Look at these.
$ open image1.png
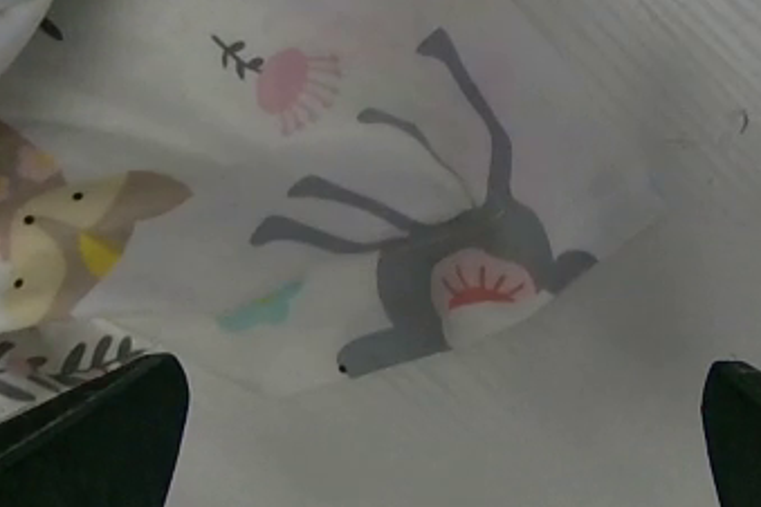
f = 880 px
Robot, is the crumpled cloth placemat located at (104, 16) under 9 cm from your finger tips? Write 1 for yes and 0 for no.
0
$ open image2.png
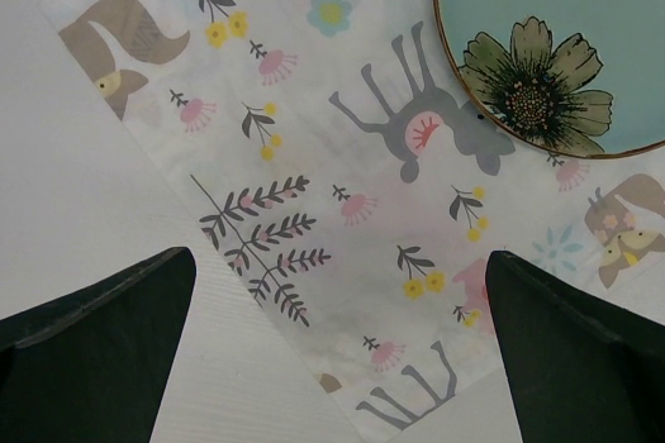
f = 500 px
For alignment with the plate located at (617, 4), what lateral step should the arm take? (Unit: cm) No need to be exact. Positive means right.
16
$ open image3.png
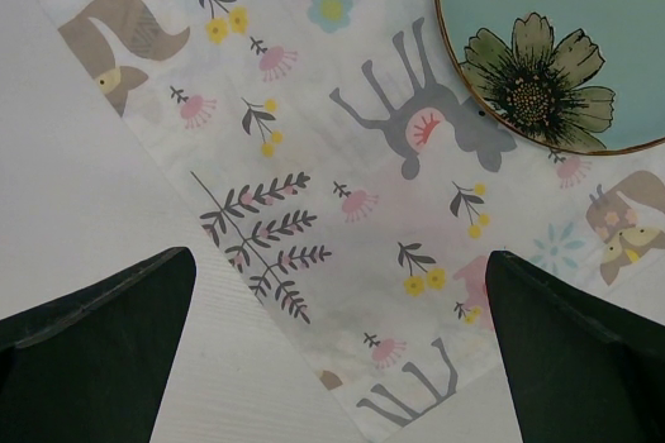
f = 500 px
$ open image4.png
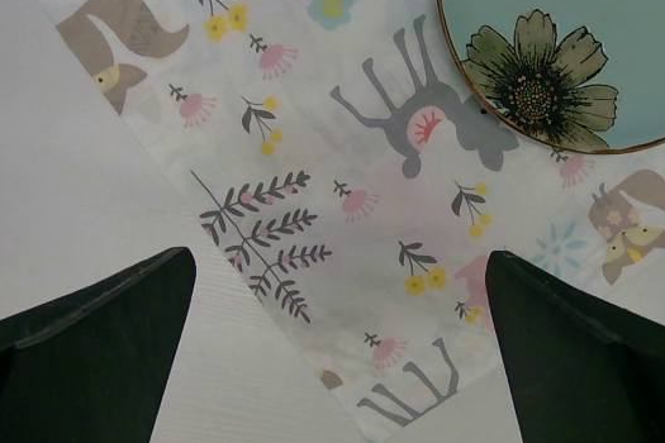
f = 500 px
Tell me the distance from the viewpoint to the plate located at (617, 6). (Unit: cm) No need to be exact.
29
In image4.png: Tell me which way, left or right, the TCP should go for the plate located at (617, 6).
right
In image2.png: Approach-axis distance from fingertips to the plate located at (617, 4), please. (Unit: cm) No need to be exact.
20
